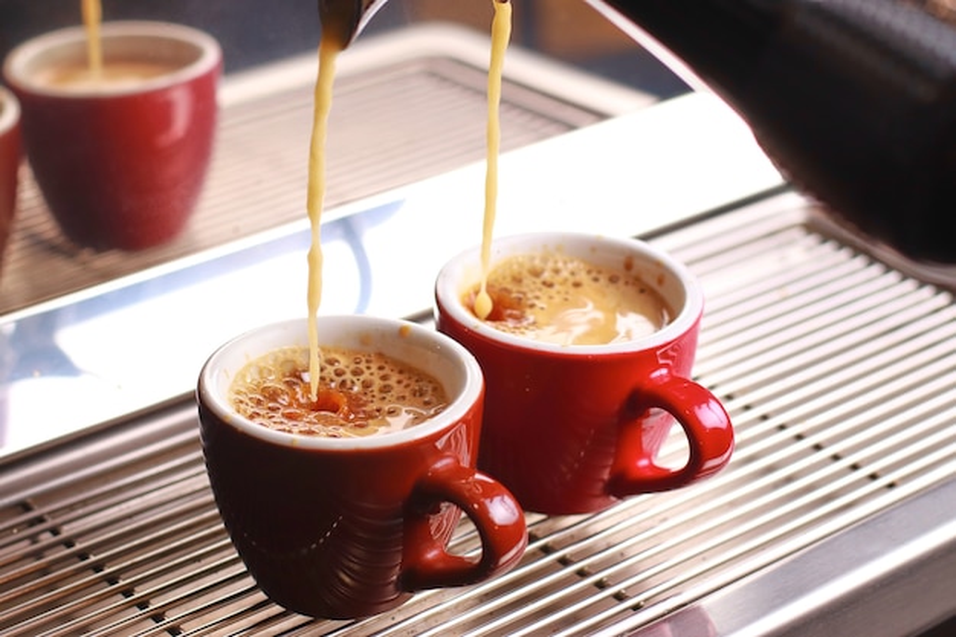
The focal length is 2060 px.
Do you know how wide the red espresso cup near x=356, y=481 is?
a: 24 centimetres
b: 13 centimetres
c: 7 centimetres
d: 4 centimetres
=> c
How far does the camera sit from the cup rim near x=353, y=327?
a: 202 centimetres
b: 50 centimetres
c: 127 centimetres
d: 80 centimetres
=> b
I'd like to know the width of the red ceramic cup handle near x=480, y=512.
a: 3 centimetres
b: 1 centimetre
=> a
how long is the thing, the coffee inside cup near x=338, y=394
a: 1 centimetre
b: 3 centimetres
c: 5 centimetres
=> c
Tell me the distance between the camera and the red ceramic cup handle near x=480, y=512.
a: 45 centimetres
b: 87 centimetres
c: 325 centimetres
d: 168 centimetres
=> a
